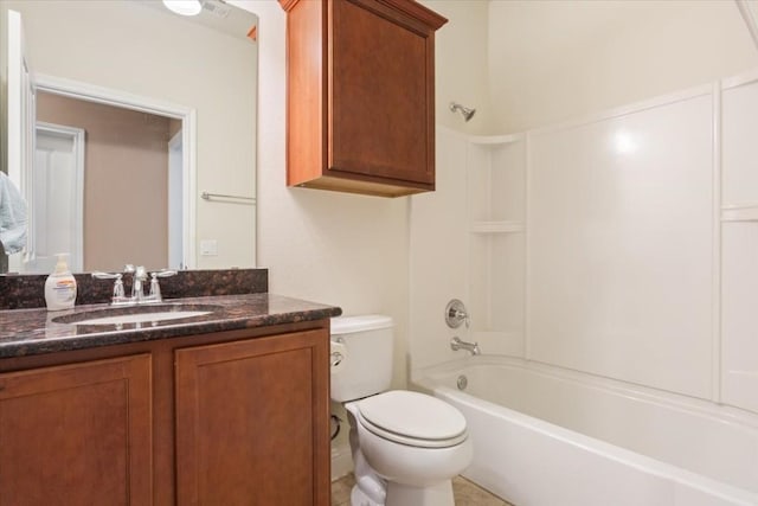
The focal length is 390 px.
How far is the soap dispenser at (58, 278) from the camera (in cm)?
114.0
